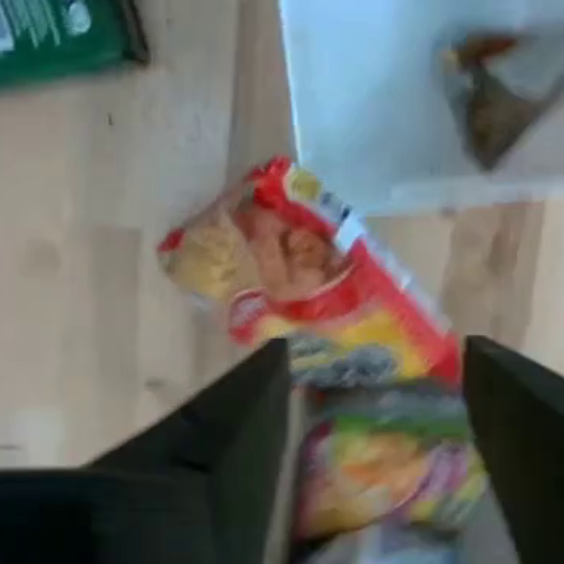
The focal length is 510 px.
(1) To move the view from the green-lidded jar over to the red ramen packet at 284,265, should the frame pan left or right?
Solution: Right.
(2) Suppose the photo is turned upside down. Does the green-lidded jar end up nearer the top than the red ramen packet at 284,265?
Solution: No.
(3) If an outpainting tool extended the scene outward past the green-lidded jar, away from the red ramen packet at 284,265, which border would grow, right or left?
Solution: Left.
